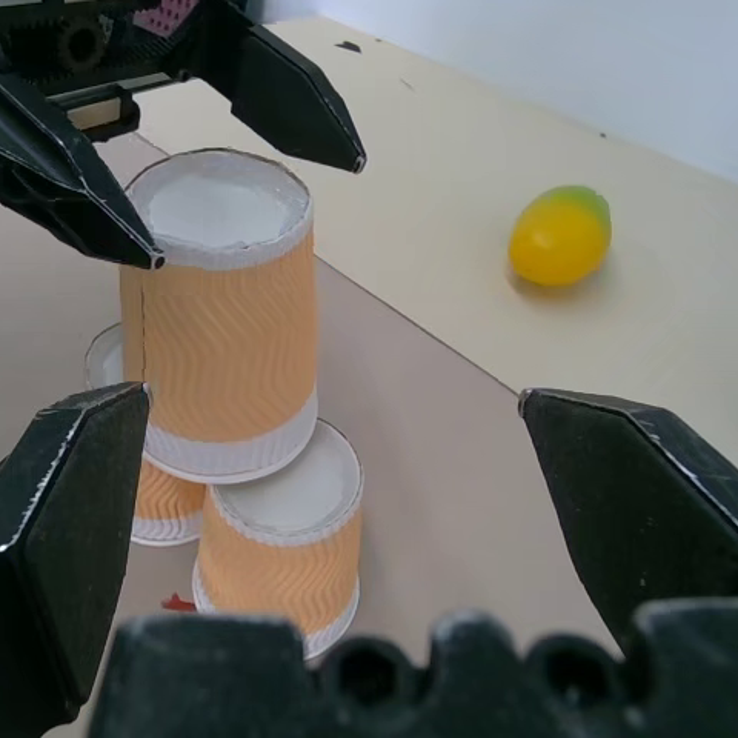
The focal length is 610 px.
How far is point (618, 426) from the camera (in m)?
0.076
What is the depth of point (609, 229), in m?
0.427
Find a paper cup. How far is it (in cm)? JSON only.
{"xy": [279, 546], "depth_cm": 20.5}
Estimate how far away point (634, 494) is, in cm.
7.2
